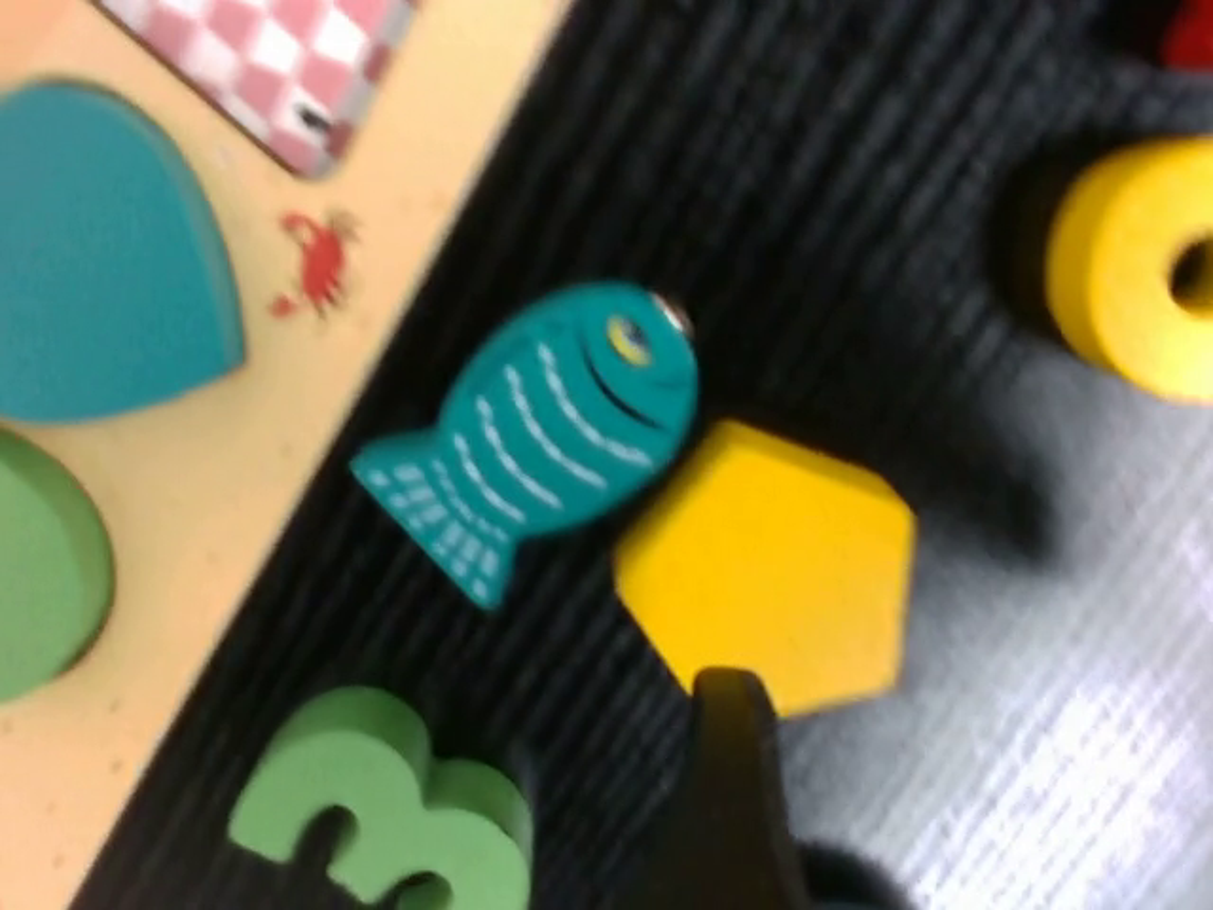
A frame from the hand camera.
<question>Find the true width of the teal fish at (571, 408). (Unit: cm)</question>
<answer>It measures about 2.4 cm.</answer>
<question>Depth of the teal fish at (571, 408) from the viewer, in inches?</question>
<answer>Close to 5.3 in.</answer>
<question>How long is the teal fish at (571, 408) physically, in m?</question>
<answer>I make the teal fish at (571, 408) about 0.042 m.</answer>
